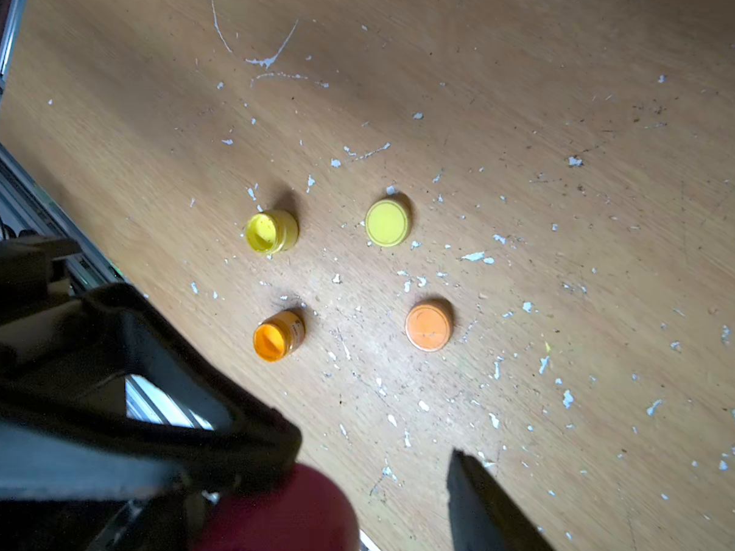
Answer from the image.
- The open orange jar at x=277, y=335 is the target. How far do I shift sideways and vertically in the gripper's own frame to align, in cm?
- left by 3.2 centimetres, then down by 11.4 centimetres
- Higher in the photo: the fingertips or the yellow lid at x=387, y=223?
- the yellow lid at x=387, y=223
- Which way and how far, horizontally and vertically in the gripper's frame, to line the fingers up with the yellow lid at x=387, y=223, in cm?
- right by 4.9 centimetres, then down by 2.9 centimetres
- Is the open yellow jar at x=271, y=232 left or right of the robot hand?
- left
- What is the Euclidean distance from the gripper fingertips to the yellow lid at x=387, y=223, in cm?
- around 21.8 centimetres
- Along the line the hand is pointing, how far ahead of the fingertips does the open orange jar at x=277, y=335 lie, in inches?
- around 7.8 inches
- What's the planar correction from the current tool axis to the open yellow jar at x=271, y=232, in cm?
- left by 3.8 centimetres, then down by 4.7 centimetres
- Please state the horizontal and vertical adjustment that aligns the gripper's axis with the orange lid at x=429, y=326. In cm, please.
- right by 7.8 centimetres, then down by 8.9 centimetres
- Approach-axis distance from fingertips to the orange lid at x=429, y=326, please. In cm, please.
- around 17.6 centimetres
